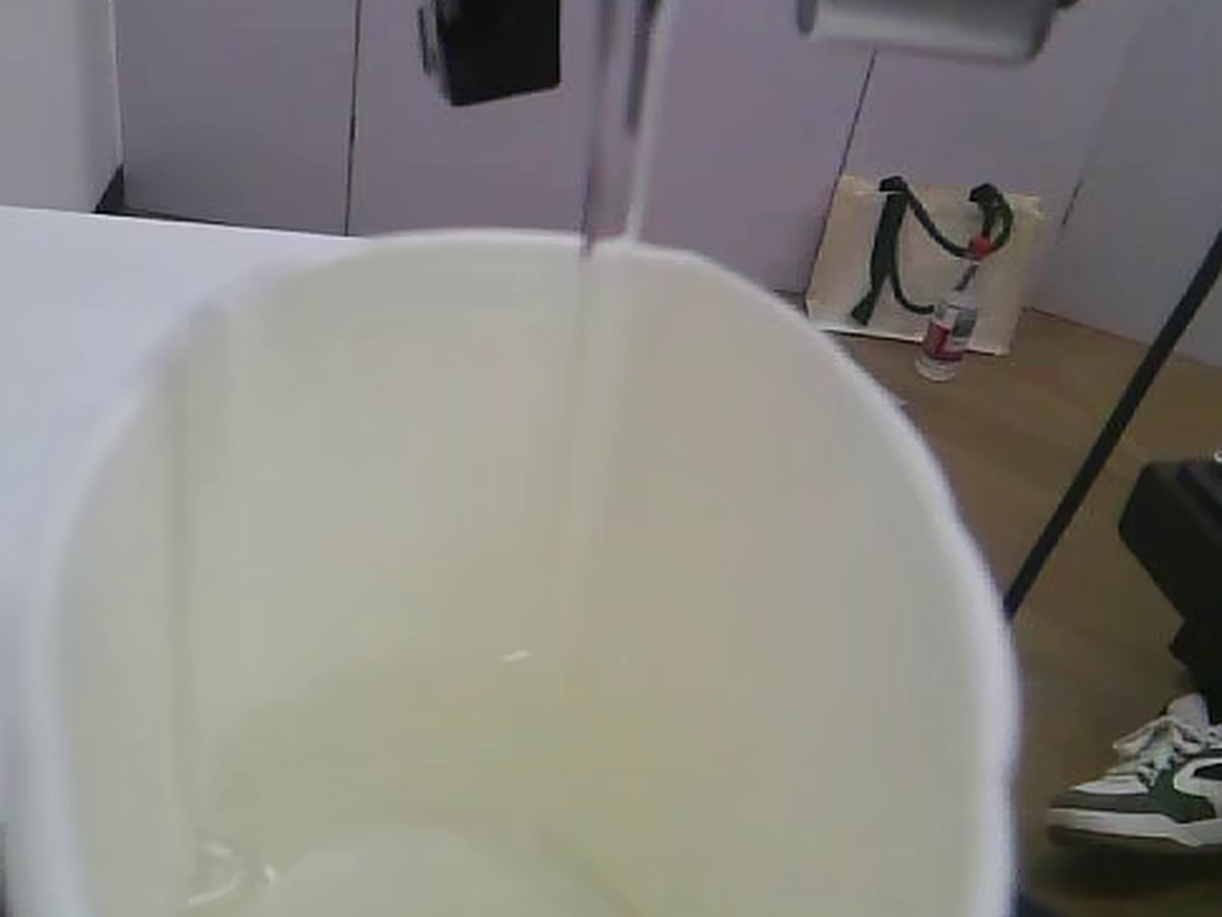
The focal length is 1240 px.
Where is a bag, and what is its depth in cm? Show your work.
Position in the image: (893, 253)
Edges: (819, 244), (1026, 274)
Size in pixels = √((1026 − 819)² + (274 − 244)²) = 209 px
Real size ≈ 35.3 cm
Distance from the camera = focal length × real size ÷ size in pixels = 1240 × 35.3 ÷ 209 = 209.4 cm
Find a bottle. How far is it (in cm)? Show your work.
Position in the image: (948, 333)
Edges: (933, 378), (980, 237)
Size in pixels = √((980 − 933)² + (378 − 237)²) = 149 px
Real size ≈ 25.4 cm
Distance from the camera = focal length × real size ÷ size in pixels = 1240 × 25.4 ÷ 149 = 211.4 cm
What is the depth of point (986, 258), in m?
2.136
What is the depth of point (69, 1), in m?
1.557
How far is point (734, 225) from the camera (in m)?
2.146
